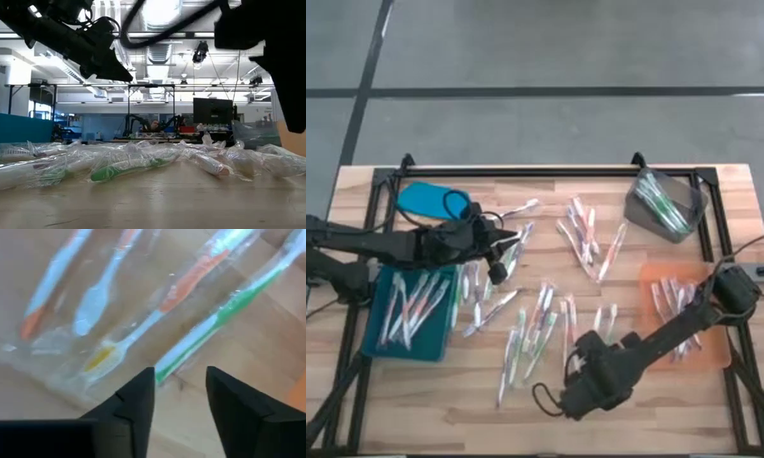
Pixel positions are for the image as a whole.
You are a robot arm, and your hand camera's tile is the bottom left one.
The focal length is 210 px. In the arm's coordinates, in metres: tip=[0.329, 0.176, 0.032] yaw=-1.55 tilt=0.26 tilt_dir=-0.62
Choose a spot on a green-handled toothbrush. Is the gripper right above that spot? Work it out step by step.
Green-handled toothbrush: pixel (230, 311)
Going straight down, the gripper lands at: (171, 359)
Offset right in the image: about 0.045 m
Offset up in the image: about 0.033 m
Image right, in the arm's axes = (cos(yaw), sin(yaw)) = (cos(-1.55), sin(-1.55)) = (0.021, -1.000)
Image up, in the arm's axes = (-sin(yaw), cos(yaw)) = (1.000, 0.021)
Move = offset right * image right + offset up * image up = 0.045 * (0.021, -1.000) + 0.033 * (1.000, 0.021) = (0.034, -0.044) m
Target = tip + move = (0.329, 0.176) + (0.034, -0.044) = (0.363, 0.132) m
Length of the move = sqrt(0.034^2 + (-0.044)^2) = 0.056 m
Lined up (within 0.02 m)? 0.056 >= 0.02, so no
